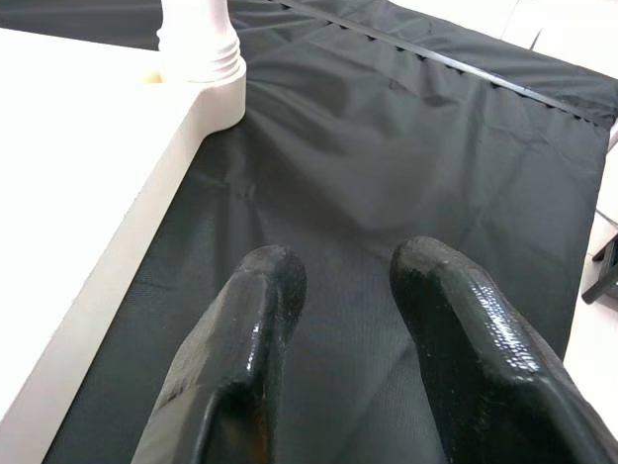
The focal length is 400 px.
- How big is the depth gap between the surface at (87, 352) and the surface at (436, 243) in cm?
- It's 7.5 centimeters deeper.
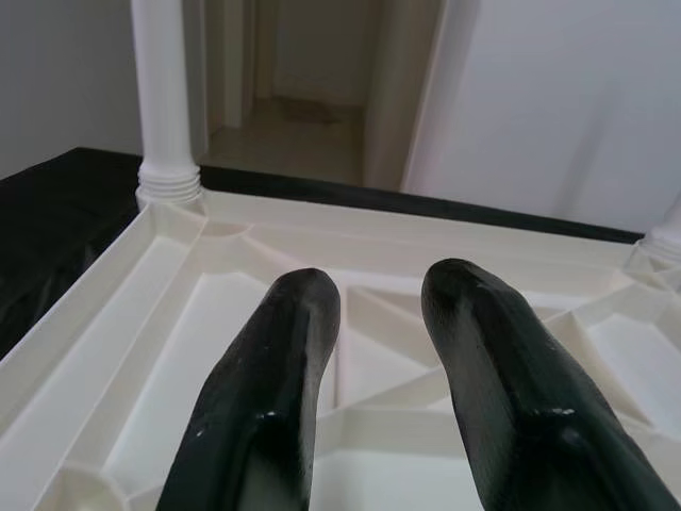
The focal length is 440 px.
- How big is the depth gap between the surface at (167, 63) and the surface at (65, 358) in cm?
- It's 7.7 centimeters deeper.
